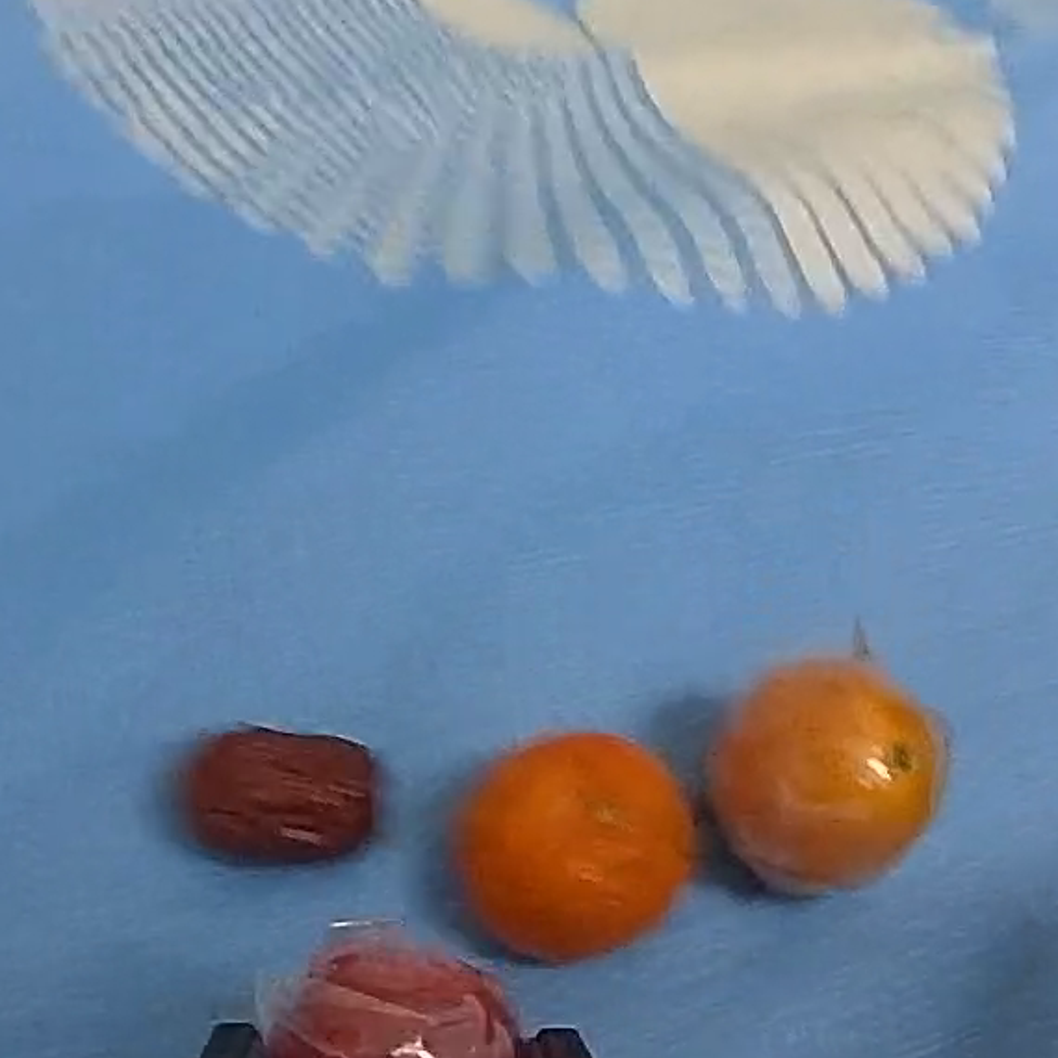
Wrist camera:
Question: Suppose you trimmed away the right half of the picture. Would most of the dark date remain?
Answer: yes

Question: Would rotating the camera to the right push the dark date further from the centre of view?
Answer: yes

